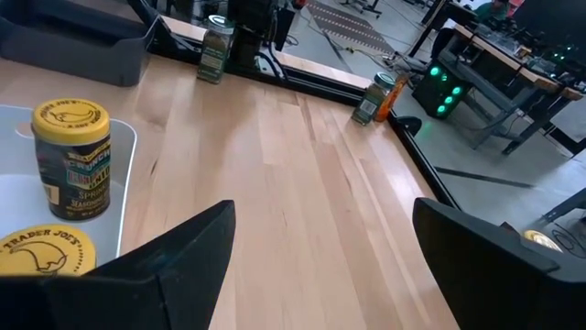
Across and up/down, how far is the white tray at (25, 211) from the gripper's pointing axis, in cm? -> 25.5 centimeters left, 8.0 centimeters down
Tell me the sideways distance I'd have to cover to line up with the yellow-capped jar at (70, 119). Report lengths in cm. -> 18.1 centimeters left
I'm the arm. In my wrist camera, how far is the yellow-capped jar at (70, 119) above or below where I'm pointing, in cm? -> 0.8 centimeters up
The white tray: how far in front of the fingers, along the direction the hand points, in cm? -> 14.2 centimeters
